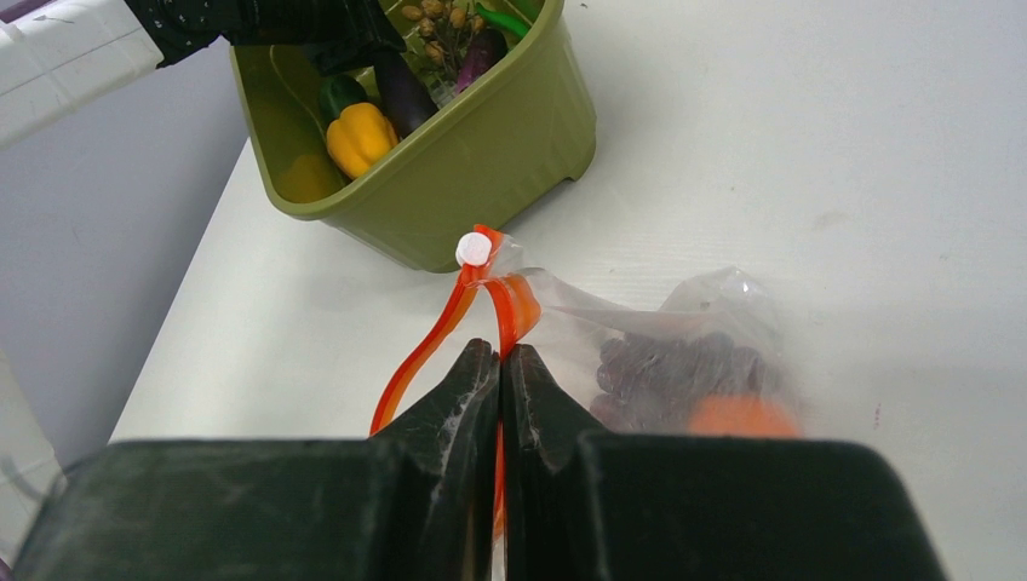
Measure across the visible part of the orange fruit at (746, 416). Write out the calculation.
True span ≈ 6.4 cm
Endpoints: (693, 415), (792, 418)
Apparent span = √((792 - 693)² + (418 - 415)²) = 99 px
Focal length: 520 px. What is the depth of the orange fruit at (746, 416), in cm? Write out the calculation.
Distance from the camera = focal length · true span / apparent span = 520 · 6.4 / 99 = 33.6 cm
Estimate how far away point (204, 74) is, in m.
0.771
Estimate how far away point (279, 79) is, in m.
0.592
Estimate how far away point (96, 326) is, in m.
0.695
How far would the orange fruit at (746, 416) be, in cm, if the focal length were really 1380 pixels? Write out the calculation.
Distance from the camera = focal length · true span / apparent span = 1380 · 6.4 / 99 = 89.2 cm
